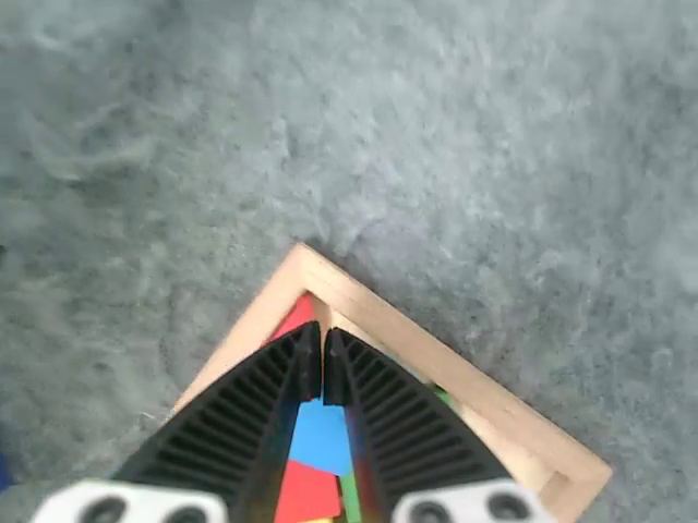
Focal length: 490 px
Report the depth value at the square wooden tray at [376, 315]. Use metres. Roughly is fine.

approx. 0.14m

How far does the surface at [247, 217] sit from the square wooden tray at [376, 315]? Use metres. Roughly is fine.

approx. 0.05m

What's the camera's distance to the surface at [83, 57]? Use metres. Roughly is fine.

approx. 0.14m

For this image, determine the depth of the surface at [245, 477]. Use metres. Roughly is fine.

approx. 0.08m

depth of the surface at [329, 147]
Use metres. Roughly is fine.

approx. 0.15m

